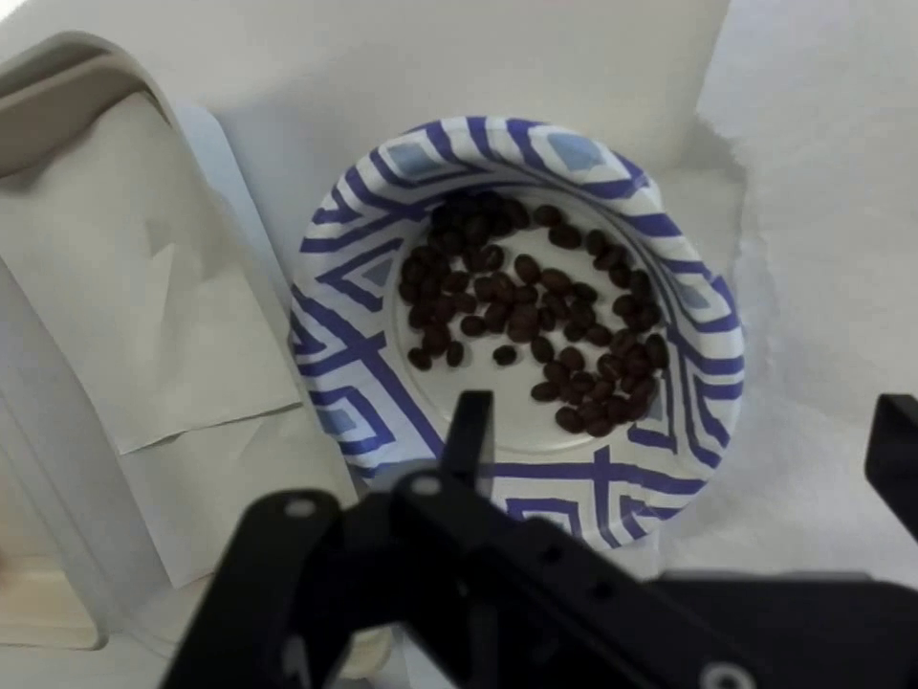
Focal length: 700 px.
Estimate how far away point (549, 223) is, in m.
0.235
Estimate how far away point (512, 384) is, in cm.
26.1
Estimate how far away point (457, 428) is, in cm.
13.8
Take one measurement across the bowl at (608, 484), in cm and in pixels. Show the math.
True size ≈ 14.4 cm
Edge pixels: (300, 252), (742, 387)
Apparent size = √((742 − 300)² + (387 − 252)²) = 462 px
